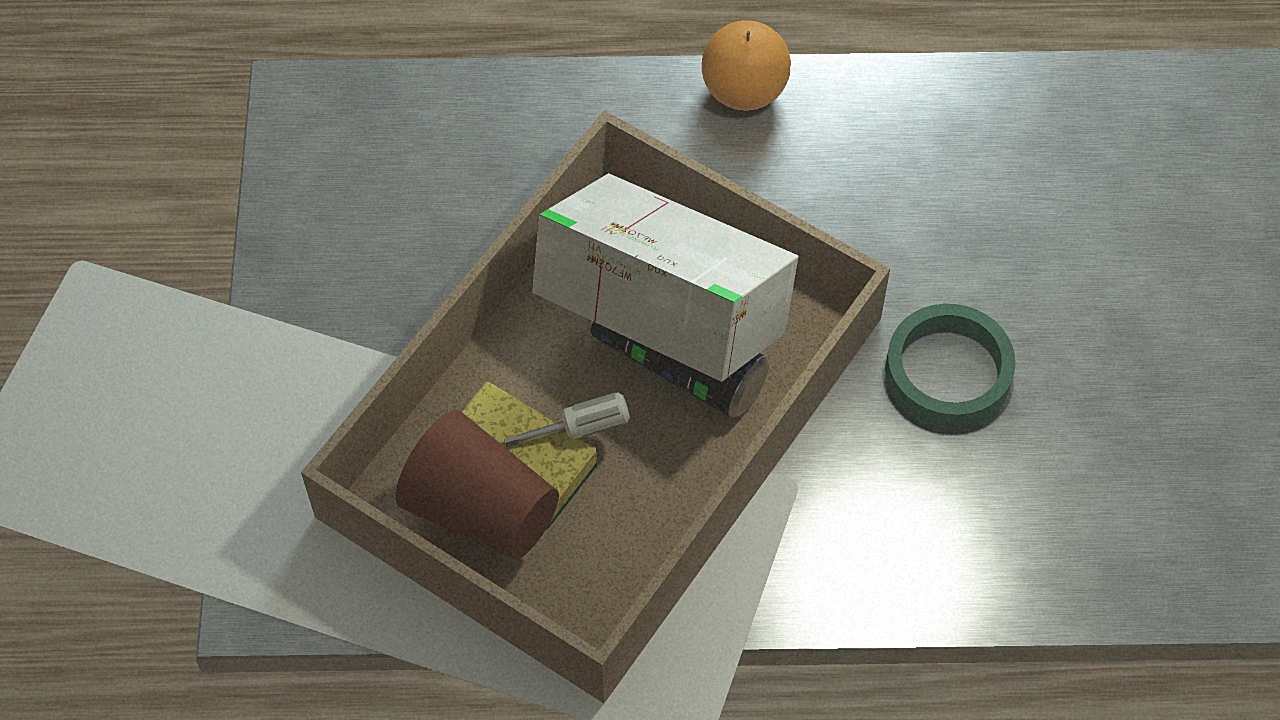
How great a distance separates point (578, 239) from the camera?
5.164ft

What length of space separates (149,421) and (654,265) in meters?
0.414

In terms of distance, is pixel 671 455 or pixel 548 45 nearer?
pixel 671 455

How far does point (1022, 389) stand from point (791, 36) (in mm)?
1311

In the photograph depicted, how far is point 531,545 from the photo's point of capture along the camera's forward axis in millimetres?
1557

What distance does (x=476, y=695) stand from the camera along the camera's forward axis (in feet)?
8.018

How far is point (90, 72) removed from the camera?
2868mm

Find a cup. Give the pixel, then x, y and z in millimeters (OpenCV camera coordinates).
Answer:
[475, 487], at (-115, 89, 1519)

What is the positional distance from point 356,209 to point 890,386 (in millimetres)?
450

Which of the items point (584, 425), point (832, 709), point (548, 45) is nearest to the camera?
point (584, 425)

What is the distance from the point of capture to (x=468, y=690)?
2.447 m

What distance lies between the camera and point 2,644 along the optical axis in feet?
8.122

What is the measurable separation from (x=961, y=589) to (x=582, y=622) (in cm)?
27.7

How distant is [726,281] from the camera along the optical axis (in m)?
1.536

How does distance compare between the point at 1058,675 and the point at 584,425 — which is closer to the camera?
the point at 584,425

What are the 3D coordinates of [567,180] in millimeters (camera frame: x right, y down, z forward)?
(-56, -139, 1689)

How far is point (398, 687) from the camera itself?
2449mm

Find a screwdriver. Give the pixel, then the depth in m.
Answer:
[582,419], 1.589 m

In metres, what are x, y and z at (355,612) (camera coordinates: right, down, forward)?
(-0.206, 0.183, 1.577)
